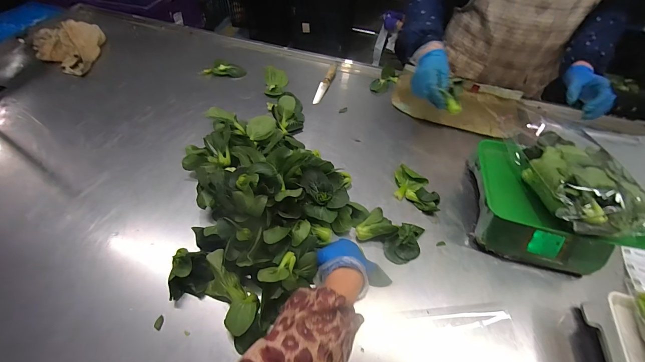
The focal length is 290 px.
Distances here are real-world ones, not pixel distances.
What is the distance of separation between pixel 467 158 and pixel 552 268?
0.313 metres

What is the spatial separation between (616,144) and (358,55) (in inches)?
73.37

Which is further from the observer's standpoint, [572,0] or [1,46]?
[1,46]

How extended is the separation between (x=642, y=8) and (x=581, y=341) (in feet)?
4.825

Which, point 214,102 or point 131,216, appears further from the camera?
point 214,102

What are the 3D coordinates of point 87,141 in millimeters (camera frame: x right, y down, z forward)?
(-587, -100, 720)

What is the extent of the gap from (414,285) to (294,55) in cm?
85.2

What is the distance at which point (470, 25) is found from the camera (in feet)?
2.719

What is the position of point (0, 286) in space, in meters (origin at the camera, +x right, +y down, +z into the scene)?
(-0.980, 0.322, 0.875)

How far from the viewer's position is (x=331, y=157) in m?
0.746

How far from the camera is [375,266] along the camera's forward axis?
21.57 inches

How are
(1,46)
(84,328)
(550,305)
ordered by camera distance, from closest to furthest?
1. (84,328)
2. (550,305)
3. (1,46)

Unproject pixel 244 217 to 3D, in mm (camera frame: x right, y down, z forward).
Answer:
(-148, 69, 547)

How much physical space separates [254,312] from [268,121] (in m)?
0.367

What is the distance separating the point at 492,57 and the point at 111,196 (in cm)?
104.4

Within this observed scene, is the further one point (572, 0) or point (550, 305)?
point (572, 0)

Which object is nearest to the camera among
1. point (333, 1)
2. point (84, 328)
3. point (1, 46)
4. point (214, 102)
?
point (84, 328)

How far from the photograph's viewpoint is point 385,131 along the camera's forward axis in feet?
2.696

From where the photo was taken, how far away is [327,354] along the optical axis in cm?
31.2

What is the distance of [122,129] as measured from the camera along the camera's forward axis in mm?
759

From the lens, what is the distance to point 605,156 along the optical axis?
0.535m

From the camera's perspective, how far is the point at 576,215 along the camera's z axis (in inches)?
18.78

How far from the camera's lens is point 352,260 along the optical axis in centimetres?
43.6
